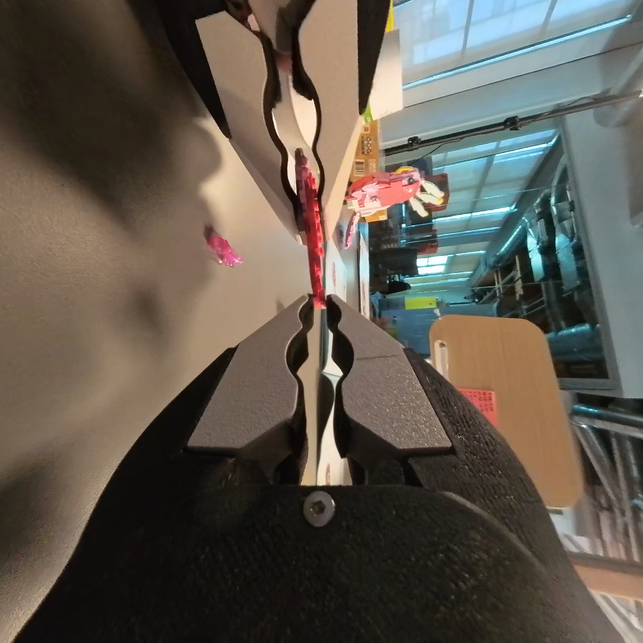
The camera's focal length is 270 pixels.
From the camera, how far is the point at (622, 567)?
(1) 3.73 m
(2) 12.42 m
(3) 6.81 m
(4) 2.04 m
4
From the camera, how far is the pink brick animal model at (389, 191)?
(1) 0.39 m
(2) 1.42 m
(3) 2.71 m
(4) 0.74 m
1
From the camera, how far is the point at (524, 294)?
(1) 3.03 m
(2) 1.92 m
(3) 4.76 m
3
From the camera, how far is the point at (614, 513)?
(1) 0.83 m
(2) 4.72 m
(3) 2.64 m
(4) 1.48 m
3
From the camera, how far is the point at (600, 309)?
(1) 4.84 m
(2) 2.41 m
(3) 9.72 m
2
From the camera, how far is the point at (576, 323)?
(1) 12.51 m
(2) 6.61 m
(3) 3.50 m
3
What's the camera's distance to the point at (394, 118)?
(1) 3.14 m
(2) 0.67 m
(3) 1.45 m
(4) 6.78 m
1
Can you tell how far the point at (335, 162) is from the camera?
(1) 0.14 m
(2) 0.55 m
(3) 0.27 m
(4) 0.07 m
1
